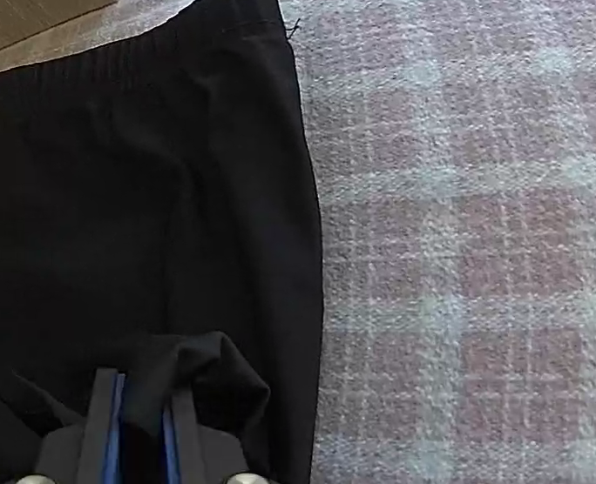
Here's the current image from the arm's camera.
What's the distance to the spot at (x=475, y=463) from the camera position? Report lengths in centimetres.
Answer: Roughly 13.6 cm
Guess how far the spot at (x=354, y=347) is from the lens. Report lengths in centimetres.
Answer: Roughly 15.9 cm
Measured from the camera, is the plaid cover at pixel (x=575, y=187) farther than the spot at (x=7, y=294)? Write 1 for yes and 0 for no.
Answer: 0
Compute the norm of the vector from the spot at (x=338, y=264) to the plaid cover at pixel (x=575, y=187). Report lengths in centimetres.
Answer: Roughly 8.1 cm
